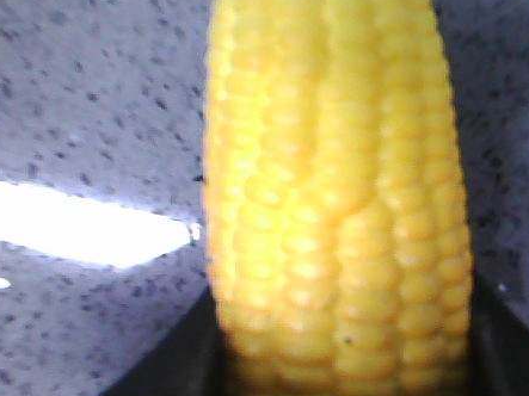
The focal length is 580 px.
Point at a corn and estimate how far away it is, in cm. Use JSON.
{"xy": [333, 196], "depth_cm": 8.2}
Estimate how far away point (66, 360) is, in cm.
13.5
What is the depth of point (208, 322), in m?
0.09
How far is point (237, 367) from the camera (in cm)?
8.2
